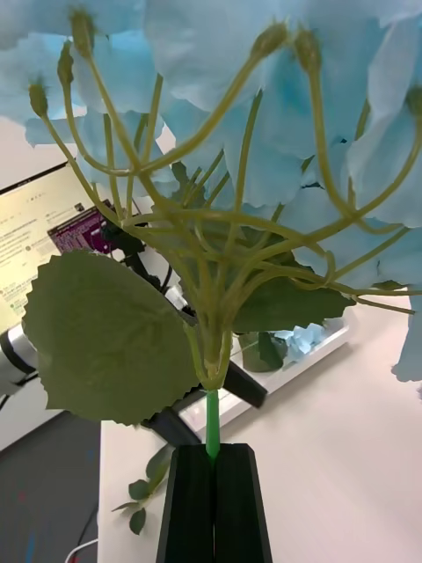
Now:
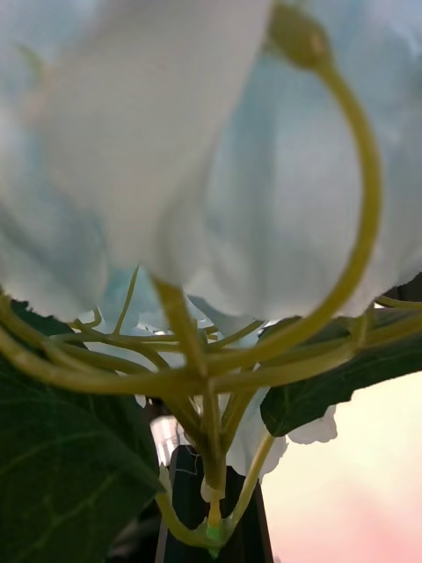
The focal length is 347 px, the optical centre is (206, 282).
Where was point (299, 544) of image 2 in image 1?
[329, 523]
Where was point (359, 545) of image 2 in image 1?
[388, 514]
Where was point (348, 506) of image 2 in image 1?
[371, 475]
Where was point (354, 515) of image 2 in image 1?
[379, 483]
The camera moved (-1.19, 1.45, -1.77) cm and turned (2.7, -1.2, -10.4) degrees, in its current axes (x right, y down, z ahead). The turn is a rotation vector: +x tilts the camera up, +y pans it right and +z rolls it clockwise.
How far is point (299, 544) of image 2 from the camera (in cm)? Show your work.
In image 1: (329, 523)
Lens distortion: too large to triangulate
Depth by eye ≈ 39.5 cm
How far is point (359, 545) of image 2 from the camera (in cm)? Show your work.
In image 1: (388, 514)
Lens distortion: too large to triangulate
Depth by eye ≈ 37.5 cm
